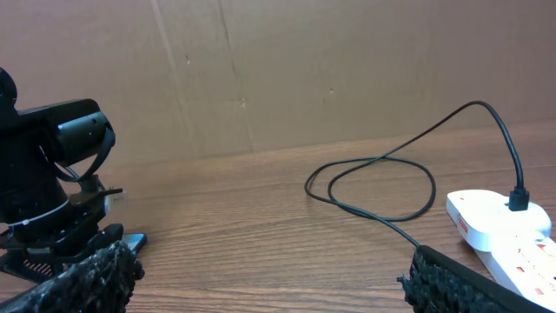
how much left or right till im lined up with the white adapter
Estimate: 21.0 centimeters right.

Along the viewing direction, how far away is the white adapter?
The camera is 25.4 centimeters from the white adapter.

